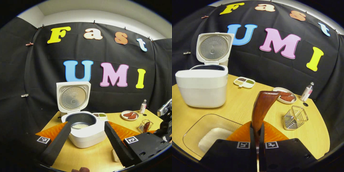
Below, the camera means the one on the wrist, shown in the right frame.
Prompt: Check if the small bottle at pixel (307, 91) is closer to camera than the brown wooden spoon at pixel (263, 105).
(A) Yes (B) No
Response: B

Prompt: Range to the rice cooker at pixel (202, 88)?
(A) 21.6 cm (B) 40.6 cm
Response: A

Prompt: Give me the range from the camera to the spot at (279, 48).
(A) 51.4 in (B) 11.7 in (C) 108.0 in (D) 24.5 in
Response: D

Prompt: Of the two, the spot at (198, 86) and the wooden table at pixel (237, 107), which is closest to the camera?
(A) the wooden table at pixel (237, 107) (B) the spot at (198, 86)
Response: B

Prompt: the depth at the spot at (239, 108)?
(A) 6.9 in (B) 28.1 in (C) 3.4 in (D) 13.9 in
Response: D

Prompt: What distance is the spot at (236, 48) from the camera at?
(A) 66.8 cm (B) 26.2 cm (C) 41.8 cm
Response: A

